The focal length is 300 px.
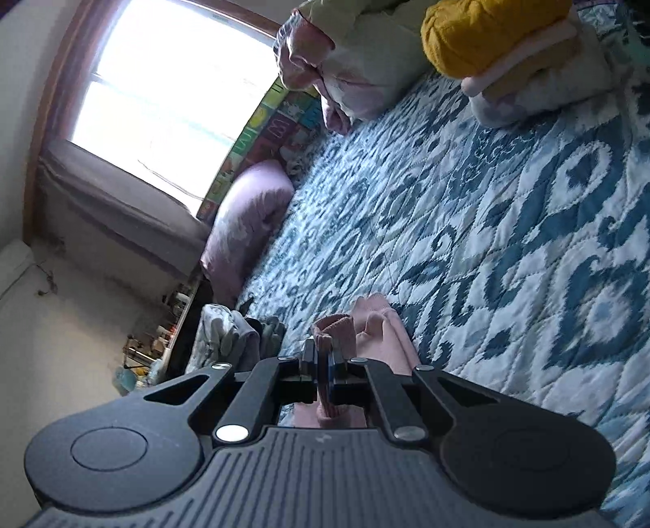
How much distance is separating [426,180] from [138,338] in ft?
6.800

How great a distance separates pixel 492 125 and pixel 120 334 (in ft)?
7.563

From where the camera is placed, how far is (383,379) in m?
0.082

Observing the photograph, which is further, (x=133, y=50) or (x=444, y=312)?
(x=133, y=50)

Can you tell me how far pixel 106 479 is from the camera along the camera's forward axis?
0.035 metres

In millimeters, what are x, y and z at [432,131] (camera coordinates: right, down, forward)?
(196, -251, 466)

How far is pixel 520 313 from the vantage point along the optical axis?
195 millimetres

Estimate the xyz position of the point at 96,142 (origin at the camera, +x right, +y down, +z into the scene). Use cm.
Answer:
(-155.1, -91.2, 151.4)

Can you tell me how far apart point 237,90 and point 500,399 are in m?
1.887

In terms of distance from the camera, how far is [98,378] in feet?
4.820

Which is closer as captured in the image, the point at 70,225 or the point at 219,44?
the point at 219,44

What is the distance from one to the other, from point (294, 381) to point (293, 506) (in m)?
0.054

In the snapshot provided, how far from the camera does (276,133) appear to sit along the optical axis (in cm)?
158.5

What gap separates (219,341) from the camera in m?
0.564

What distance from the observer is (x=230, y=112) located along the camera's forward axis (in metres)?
1.552

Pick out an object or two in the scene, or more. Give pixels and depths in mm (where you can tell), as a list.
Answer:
- bright window (175, 89)
- blue-and-white patterned quilt (507, 227): 244 mm
- purple pillow (248, 219): 1286 mm

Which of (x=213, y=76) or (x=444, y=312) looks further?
(x=213, y=76)

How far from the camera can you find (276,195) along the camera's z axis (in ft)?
4.171
